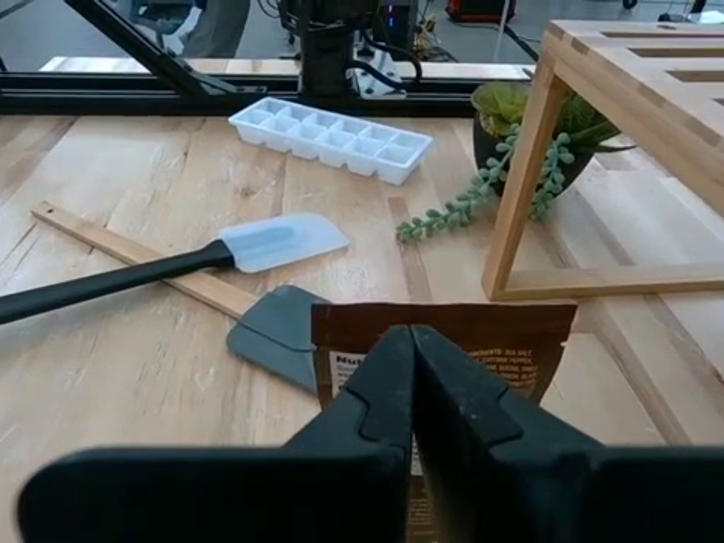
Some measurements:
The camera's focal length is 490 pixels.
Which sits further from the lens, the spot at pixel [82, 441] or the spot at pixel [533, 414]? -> the spot at pixel [82, 441]
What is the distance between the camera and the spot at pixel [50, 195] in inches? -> 15.9 inches
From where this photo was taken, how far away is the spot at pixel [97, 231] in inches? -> 14.3 inches
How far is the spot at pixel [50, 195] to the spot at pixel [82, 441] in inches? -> 9.8 inches
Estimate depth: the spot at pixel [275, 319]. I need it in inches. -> 11.7 inches
